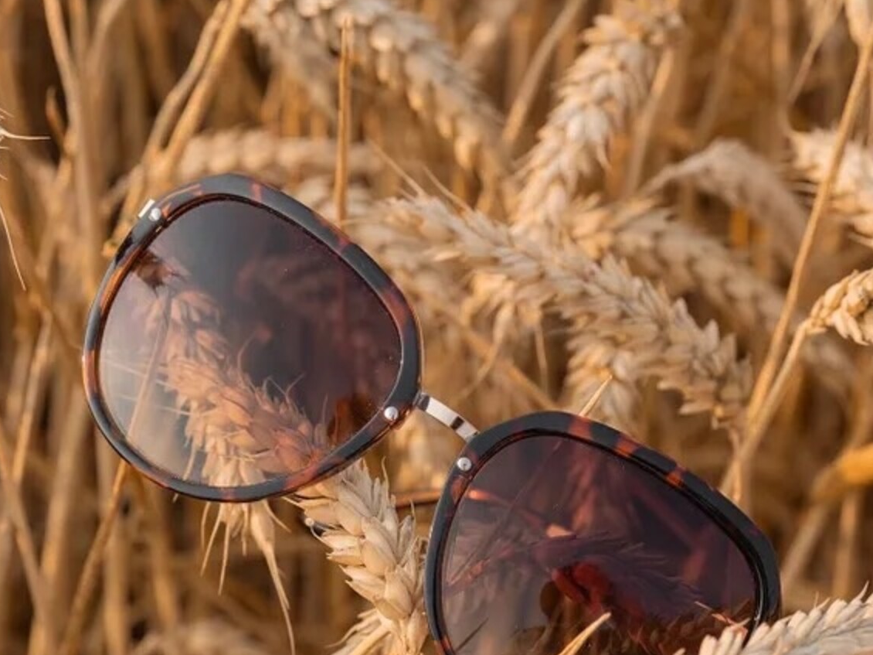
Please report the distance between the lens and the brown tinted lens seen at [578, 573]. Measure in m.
about 0.445 m

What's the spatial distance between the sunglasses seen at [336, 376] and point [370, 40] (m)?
about 0.079 m

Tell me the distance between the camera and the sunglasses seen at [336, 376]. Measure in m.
about 0.457 m

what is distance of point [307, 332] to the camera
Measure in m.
about 0.457 m

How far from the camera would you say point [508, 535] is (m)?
about 0.444 m

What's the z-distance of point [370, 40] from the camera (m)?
about 0.481 m

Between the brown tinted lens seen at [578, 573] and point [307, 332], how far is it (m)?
about 0.076 m

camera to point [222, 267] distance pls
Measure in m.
about 0.457 m

